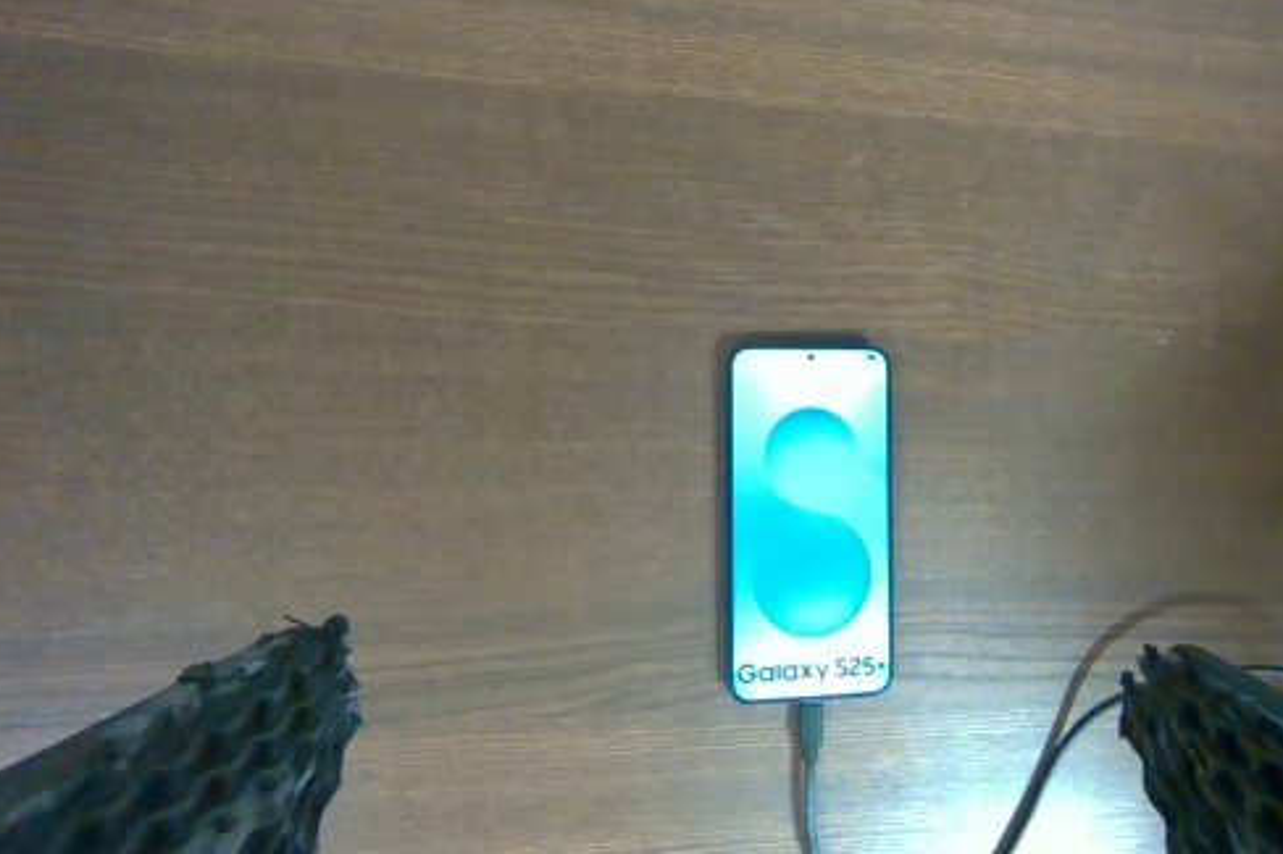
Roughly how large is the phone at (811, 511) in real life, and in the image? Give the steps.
Physical size ≈ 15.7 cm
Opposite edges: (811, 348), (811, 697)
Apparent size = 697 − 348 = 349 px
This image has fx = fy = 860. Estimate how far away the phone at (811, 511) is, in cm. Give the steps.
Depth = focal length × physical size ÷ apparent size = 860 × 15.7 ÷ 349 = 38.7 cm
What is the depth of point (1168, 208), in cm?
44.5
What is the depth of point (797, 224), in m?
0.402
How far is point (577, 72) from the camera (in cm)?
38.3
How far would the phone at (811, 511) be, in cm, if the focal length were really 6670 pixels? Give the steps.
Depth = focal length × physical size ÷ apparent size = 6670 × 15.7 ÷ 349 = 300.1 cm
